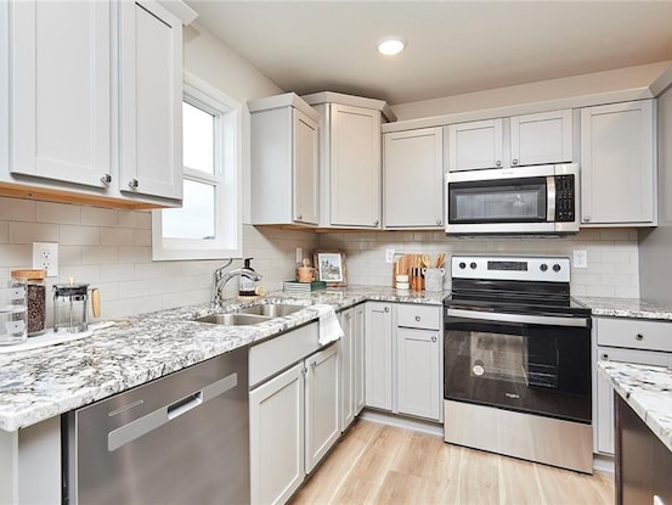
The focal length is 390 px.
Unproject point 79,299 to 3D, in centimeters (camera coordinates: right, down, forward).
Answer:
(-93, 17, 137)

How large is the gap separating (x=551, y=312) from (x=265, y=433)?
1745 millimetres

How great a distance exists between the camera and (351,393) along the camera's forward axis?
8.38 feet

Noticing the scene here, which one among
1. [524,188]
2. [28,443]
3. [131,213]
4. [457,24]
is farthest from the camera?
[524,188]

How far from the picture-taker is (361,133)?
9.83 feet

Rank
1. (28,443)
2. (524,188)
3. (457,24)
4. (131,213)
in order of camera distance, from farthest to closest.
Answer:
(524,188)
(457,24)
(131,213)
(28,443)

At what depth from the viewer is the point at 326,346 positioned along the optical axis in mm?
2178

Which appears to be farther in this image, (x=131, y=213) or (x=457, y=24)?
(x=457, y=24)

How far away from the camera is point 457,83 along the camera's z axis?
3012mm

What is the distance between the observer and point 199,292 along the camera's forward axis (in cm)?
217

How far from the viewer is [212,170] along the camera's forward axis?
2.46m

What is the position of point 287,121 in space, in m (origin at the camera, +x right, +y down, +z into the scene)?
(-0.33, -0.87, 2.57)

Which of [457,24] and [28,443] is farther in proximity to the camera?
[457,24]

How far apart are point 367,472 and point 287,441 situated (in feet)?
2.20

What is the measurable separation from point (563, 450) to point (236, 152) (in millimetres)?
2645

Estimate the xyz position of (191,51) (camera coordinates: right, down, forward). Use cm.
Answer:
(-80, -110, 210)

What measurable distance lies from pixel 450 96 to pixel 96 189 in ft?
9.29

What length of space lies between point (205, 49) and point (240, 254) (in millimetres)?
1230

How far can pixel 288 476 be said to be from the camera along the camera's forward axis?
5.88 ft

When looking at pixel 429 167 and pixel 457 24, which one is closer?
pixel 457 24

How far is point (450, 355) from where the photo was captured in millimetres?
2526

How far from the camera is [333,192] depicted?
9.53 ft

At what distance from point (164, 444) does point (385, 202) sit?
94.5 inches
